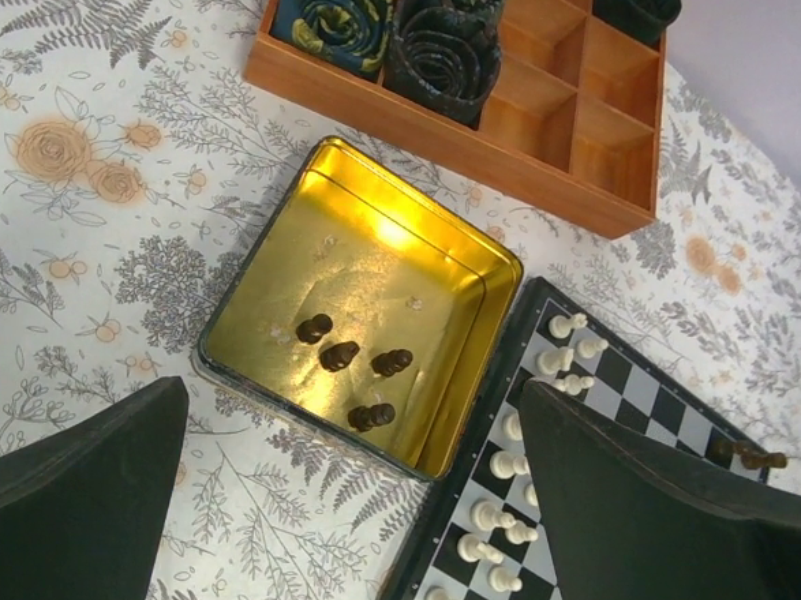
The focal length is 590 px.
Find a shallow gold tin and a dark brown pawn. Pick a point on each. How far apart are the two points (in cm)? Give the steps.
Shallow gold tin: pixel (367, 257), depth ≈ 42.6 cm
Dark brown pawn: pixel (315, 327), depth ≈ 37.2 cm
Offset in the image plane ≈ 6.1 cm
Depth offset = 42.6 - 37.2 = 5.4 cm
Distance = √(offset in the image plane² + depth offset²) = √(6.1² + 5.4²) = 8.1 cm
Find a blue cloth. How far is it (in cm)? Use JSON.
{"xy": [330, 21], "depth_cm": 41.6}
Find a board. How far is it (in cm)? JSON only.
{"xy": [636, 396], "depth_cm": 47.6}
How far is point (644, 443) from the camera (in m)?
0.101
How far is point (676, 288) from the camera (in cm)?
54.3
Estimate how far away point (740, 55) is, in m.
0.577
